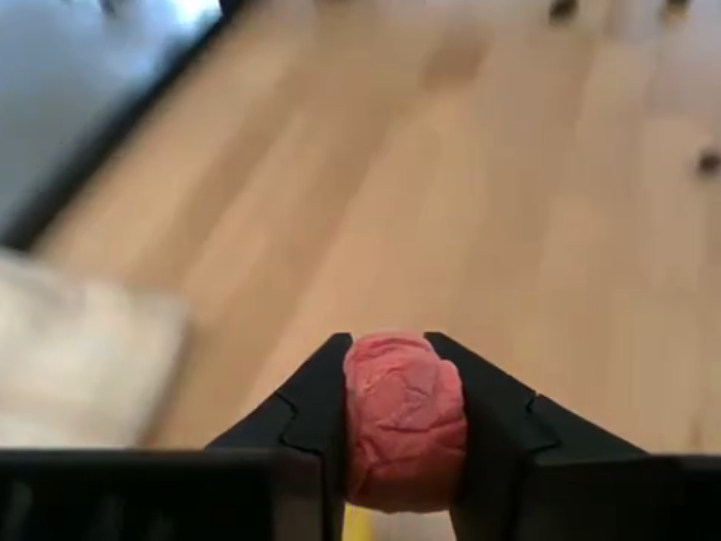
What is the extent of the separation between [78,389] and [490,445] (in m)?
0.28

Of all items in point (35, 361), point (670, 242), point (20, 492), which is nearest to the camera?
point (20, 492)

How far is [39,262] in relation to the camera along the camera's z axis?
382 millimetres

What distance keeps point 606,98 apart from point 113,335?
440mm

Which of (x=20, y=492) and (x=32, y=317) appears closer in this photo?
(x=20, y=492)

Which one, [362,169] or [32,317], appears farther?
[362,169]

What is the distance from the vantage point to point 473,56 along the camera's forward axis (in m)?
0.49

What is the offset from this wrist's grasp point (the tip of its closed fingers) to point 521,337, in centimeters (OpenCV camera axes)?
(9.8, 2.2, 20.3)

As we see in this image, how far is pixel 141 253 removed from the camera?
37.9cm

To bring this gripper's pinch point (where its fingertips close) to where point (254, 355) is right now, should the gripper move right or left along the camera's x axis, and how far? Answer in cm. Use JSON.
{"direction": "left", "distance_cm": 7.4}

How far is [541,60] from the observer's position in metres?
0.48

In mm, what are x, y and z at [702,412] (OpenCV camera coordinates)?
(190, 79, 279)

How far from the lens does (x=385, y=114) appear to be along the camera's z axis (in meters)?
0.45

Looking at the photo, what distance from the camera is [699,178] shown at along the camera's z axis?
0.38 meters

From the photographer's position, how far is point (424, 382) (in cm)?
8.3

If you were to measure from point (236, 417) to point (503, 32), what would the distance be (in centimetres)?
45.8

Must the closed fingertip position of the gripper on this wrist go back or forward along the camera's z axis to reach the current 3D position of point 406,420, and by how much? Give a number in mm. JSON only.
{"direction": "back", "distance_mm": 31}

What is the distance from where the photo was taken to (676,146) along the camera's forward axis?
39.7 centimetres

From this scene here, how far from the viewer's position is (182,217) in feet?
1.31

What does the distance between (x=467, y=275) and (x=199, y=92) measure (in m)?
0.35

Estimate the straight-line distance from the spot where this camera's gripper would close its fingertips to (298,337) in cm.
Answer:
22.2

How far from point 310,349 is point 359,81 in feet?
0.96

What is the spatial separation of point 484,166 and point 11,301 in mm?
362

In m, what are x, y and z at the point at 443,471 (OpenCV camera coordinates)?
(0.013, 0.031, 0.077)

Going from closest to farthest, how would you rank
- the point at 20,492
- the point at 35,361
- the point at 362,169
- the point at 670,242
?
the point at 20,492 → the point at 35,361 → the point at 670,242 → the point at 362,169

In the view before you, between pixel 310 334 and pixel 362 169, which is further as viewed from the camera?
pixel 362 169

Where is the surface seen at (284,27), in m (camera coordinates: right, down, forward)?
(-0.088, -0.280, 0.558)
